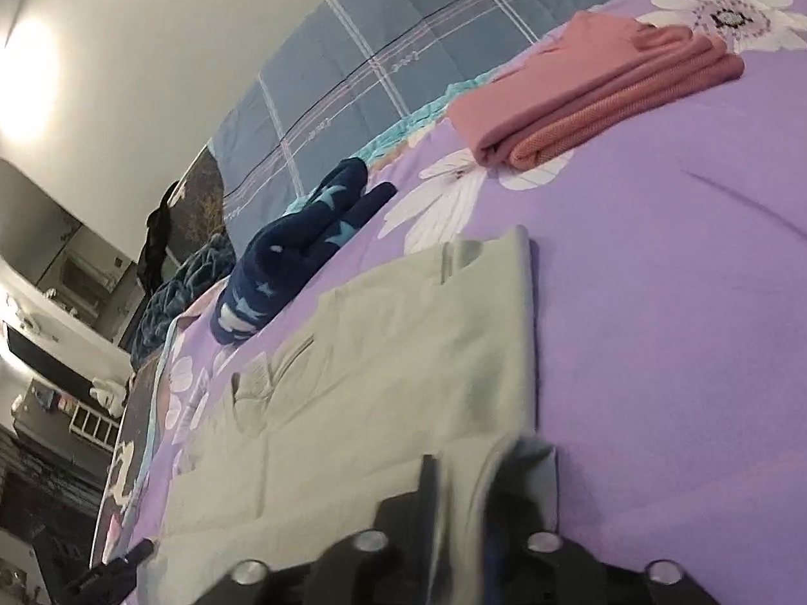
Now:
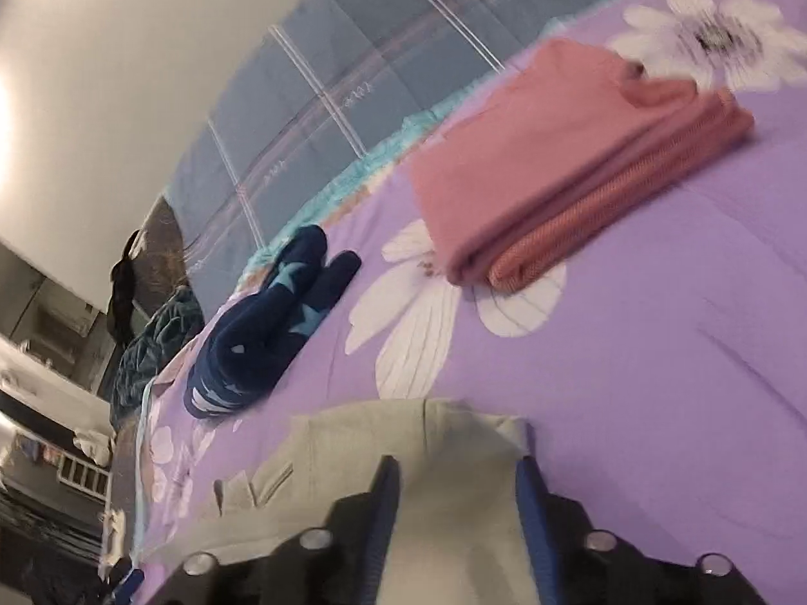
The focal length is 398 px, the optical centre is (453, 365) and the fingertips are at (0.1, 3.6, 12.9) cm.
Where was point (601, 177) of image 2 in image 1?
[608, 90]
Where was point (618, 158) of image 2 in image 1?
[623, 77]
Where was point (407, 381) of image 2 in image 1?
[432, 240]
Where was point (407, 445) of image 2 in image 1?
[425, 278]
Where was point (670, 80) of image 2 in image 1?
[670, 28]
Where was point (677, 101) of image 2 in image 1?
[675, 43]
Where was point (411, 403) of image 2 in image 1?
[434, 249]
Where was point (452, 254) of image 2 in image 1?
[479, 139]
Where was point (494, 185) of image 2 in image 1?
[519, 99]
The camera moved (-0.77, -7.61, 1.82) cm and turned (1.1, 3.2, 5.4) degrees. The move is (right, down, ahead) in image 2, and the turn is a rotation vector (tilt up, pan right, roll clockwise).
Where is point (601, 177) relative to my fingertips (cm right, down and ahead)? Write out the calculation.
Same point in image 1: (608, 90)
Lens distortion: too large to triangulate
Estimated depth ≈ 17.3 cm
Right of the camera ≈ 7.4 cm
Down from the camera ≈ -9.4 cm
From the fingertips = (right, down, depth) - fingertips = (7.4, -9.4, 17.3) - (0.1, 3.6, 12.9) = (7.3, -13.0, 4.4) cm
Between the fingers? no
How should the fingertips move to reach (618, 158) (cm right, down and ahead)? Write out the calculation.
Same point in image 1: (623, 77)
Lens distortion: too large to triangulate
Estimated depth ≈ 16.9 cm
Right of the camera ≈ 8.4 cm
Down from the camera ≈ -10.5 cm
From the fingertips = (right, down, depth) - fingertips = (8.4, -10.5, 16.9) - (0.1, 3.6, 12.9) = (8.3, -14.1, 4.0) cm
Between the fingers? no
